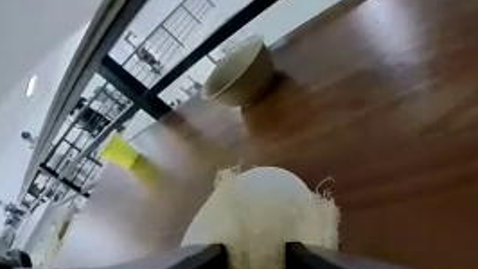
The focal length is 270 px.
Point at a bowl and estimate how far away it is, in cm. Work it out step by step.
Pixel: (239, 79)
Edge pixels: (218, 101), (268, 50)
Apparent span = √((268 − 218)² + (101 − 50)²) = 71 px
Actual span ≈ 9.1 cm
Distance from the camera = focal length × actual span ÷ apparent span = 270 × 9.1 ÷ 71 = 34.6 cm
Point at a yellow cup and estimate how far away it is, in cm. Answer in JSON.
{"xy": [115, 151], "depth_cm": 58.6}
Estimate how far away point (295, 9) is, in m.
2.038
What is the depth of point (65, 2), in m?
4.015
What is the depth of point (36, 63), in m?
3.910
